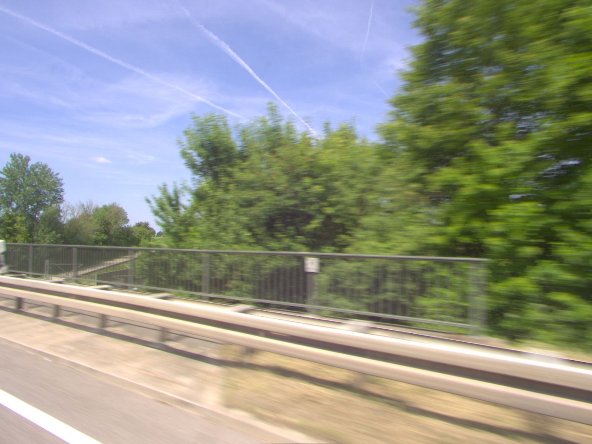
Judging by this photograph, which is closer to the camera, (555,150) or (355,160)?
(555,150)

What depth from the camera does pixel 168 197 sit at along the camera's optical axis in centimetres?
1185

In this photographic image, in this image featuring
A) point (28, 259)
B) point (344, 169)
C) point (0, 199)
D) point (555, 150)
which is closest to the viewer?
point (555, 150)

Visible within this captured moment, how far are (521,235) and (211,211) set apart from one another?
8250mm

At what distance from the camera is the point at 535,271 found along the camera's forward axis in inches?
217

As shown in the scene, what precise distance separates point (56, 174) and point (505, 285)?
72911 millimetres

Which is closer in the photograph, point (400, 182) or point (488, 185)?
point (488, 185)

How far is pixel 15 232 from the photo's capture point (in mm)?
55532

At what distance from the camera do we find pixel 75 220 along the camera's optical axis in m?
67.6

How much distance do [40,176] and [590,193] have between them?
71944mm

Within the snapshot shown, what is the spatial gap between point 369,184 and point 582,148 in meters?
3.74

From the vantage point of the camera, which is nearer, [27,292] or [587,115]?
[587,115]

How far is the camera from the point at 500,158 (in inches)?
235

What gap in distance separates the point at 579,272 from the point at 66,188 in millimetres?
74131

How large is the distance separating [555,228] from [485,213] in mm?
1024

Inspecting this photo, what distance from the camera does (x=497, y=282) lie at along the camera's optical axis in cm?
612

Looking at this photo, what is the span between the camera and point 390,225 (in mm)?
7396

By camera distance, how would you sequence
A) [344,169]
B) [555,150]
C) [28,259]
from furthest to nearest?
[28,259] → [344,169] → [555,150]

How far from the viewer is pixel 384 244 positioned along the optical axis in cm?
677

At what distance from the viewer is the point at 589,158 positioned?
5.31 meters

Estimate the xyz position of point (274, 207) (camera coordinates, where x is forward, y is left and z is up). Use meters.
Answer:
(8.73, 0.52, 0.35)

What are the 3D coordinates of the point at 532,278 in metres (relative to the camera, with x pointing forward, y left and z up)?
(5.62, -3.71, -0.84)

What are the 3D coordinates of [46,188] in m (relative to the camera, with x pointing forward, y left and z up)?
(61.77, 41.92, 5.39)
